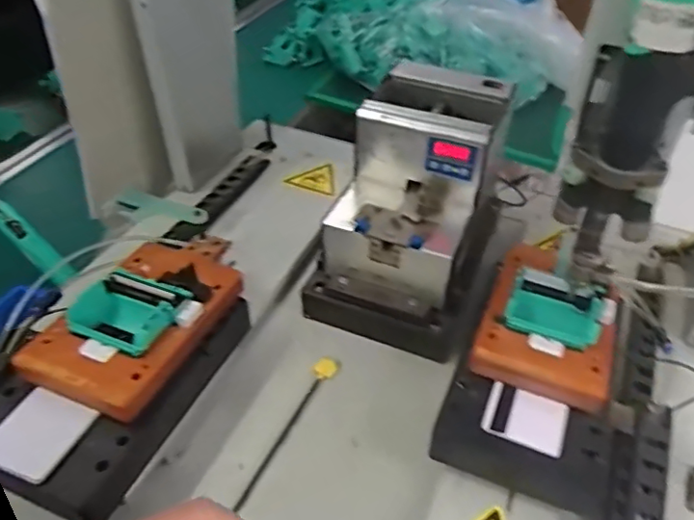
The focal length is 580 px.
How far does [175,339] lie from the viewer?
0.442m

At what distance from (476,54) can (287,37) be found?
438 mm

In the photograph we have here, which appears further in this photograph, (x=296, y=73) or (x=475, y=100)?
(x=296, y=73)

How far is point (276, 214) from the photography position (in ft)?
2.264

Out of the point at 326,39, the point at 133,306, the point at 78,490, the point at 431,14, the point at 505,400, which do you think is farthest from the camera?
the point at 326,39

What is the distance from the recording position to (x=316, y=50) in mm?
1316

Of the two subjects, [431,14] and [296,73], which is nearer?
[431,14]

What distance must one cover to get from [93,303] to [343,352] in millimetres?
219

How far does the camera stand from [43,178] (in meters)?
1.018

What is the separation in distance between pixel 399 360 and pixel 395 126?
216 millimetres

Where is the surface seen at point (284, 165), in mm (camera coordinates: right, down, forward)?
(-83, -128, 788)

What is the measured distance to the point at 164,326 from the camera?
1.471 ft

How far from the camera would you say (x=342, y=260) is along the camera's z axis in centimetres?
54.5

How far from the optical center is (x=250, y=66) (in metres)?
1.301

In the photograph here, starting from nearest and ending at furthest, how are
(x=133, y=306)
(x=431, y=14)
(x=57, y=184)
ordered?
(x=133, y=306) → (x=57, y=184) → (x=431, y=14)

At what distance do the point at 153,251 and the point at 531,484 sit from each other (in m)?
0.364

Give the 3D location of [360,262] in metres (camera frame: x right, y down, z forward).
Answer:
(0.013, 0.002, 0.540)

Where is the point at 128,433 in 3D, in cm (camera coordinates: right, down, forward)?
(-14.9, 12.0, 40.9)

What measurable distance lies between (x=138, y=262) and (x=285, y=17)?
1093 mm

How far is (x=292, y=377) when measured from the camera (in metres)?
0.529

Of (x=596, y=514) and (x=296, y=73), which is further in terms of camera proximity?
(x=296, y=73)

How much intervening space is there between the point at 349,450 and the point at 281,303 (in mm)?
176

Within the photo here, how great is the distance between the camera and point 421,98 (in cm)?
56.6
